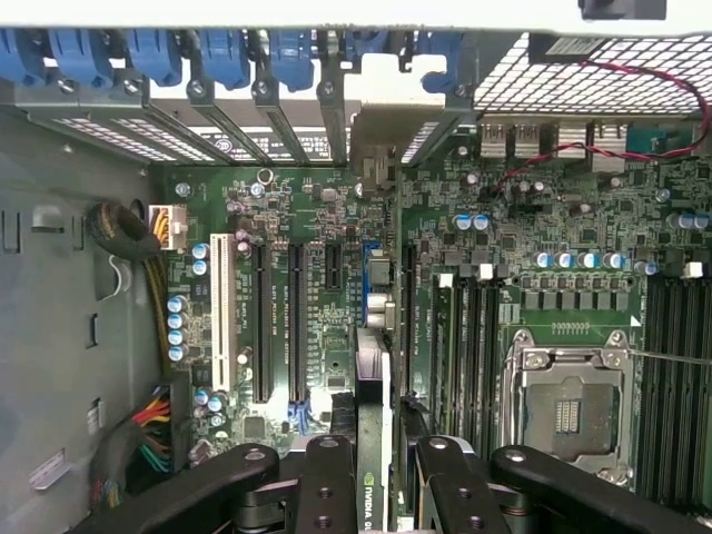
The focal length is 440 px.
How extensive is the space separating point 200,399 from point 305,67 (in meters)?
0.191

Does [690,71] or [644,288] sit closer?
[690,71]

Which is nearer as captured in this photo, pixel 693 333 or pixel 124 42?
pixel 124 42

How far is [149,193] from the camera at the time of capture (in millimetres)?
240

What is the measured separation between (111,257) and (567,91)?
209 mm

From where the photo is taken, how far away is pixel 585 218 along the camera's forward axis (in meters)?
0.246

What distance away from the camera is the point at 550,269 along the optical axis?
248 millimetres

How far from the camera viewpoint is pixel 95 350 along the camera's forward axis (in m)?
0.193

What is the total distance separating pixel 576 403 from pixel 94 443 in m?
0.251

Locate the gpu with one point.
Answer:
(373, 445)

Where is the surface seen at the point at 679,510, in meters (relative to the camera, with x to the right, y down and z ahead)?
(0.191, 0.140, 0.255)

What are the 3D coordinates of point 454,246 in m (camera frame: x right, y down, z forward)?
(0.056, -0.014, 0.247)

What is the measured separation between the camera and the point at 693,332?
249 mm

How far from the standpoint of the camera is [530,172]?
243mm

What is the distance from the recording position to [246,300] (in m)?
0.248

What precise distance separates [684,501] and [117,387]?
1.055 feet

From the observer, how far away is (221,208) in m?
0.245
